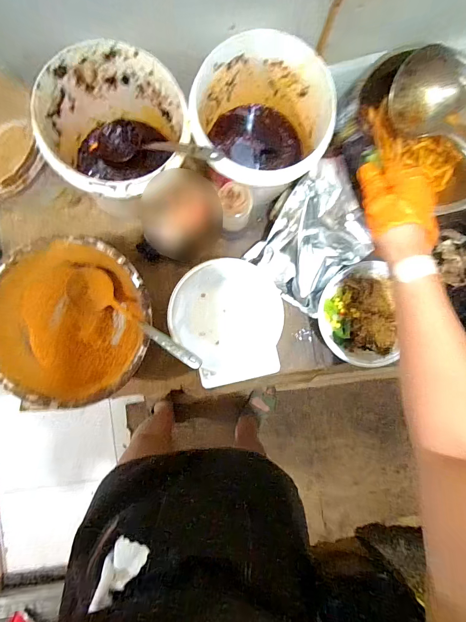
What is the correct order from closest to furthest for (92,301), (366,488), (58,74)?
(58,74) → (92,301) → (366,488)

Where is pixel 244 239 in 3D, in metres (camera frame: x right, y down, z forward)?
(0.020, -0.129, 0.587)

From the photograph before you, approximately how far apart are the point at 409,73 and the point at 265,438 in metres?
1.375

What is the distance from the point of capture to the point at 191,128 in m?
0.435

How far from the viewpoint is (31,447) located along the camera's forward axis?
5.007 ft

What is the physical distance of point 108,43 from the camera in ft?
1.365

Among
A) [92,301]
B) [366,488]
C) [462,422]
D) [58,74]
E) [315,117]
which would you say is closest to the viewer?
[462,422]

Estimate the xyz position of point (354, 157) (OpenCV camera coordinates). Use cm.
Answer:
(16.0, -20.1, 42.3)

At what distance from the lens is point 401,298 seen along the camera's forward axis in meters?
0.343

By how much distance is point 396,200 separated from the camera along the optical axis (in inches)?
13.87

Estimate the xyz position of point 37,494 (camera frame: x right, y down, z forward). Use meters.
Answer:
(-0.923, 0.863, 1.523)

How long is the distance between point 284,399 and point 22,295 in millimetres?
1179

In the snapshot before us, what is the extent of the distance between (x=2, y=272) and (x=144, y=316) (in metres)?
0.231

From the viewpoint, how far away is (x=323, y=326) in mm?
521

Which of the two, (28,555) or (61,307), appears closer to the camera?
(61,307)

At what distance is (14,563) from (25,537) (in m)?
0.100

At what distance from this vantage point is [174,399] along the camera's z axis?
1416 millimetres

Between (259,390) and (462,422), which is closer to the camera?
(462,422)

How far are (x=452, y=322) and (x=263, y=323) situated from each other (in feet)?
0.915

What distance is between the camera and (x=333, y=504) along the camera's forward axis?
57.70 inches

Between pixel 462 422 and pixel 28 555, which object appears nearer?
pixel 462 422

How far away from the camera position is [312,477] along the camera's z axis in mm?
1492

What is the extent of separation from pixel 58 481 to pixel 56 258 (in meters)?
1.422
